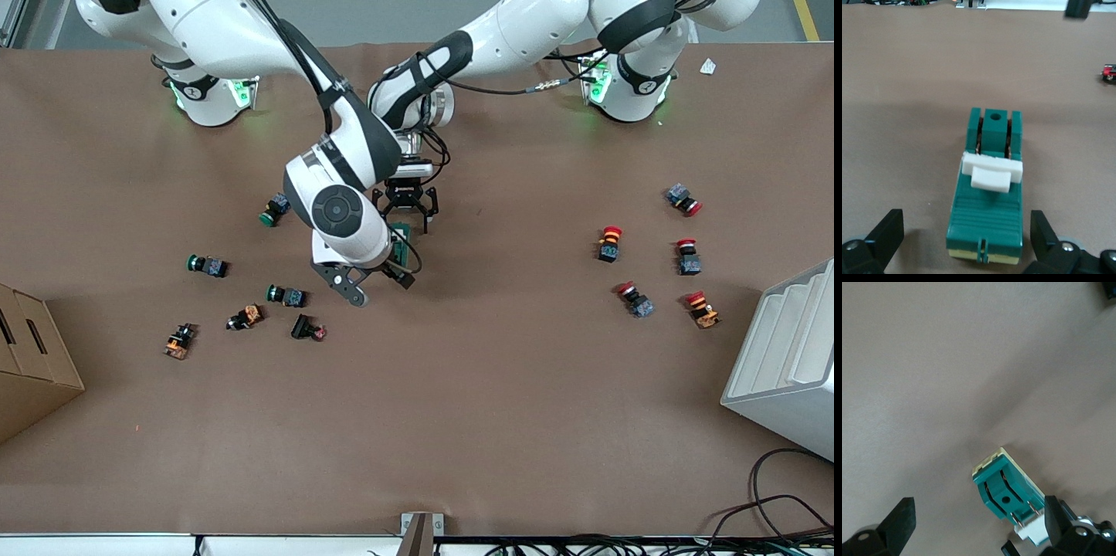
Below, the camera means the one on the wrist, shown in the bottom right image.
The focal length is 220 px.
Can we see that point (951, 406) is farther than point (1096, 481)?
No

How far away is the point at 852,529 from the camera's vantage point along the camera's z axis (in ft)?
0.942

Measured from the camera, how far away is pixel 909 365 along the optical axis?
22.6 centimetres

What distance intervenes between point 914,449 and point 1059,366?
180 millimetres

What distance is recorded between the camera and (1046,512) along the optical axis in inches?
5.50

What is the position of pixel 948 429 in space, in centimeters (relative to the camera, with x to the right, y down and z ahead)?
(-3.3, 1.2, 24.4)

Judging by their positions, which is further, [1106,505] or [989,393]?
[1106,505]

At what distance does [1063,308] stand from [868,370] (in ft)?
0.661

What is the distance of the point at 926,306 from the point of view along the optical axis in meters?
0.210

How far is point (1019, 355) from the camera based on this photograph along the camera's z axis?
0.220m

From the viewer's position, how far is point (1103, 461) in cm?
25.1

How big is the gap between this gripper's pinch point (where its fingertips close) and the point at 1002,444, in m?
0.093

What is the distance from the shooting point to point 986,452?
0.251 metres

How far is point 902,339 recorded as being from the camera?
0.220m

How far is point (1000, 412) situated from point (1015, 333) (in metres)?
0.082

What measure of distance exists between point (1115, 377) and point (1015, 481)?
5.93 inches

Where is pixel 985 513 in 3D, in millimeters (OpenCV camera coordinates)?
(8, 118, 275)

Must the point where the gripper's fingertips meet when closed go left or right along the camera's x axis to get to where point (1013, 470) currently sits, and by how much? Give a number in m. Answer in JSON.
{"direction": "right", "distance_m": 0.035}

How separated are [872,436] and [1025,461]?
174 mm

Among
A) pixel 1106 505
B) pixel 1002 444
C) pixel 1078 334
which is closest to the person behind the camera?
pixel 1078 334

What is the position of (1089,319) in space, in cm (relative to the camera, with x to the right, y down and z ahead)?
(10.7, -9.6, 20.7)

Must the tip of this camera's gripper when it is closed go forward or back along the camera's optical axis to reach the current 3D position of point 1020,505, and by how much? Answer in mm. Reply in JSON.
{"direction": "forward", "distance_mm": 53}

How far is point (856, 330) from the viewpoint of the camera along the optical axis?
0.720 ft

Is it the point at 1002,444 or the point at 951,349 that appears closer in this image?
the point at 951,349

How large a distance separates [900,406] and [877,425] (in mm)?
34

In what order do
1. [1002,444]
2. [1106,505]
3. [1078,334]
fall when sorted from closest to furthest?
[1078,334] → [1002,444] → [1106,505]

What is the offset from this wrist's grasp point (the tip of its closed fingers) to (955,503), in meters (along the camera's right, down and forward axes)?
(-0.030, 0.043, 0.108)
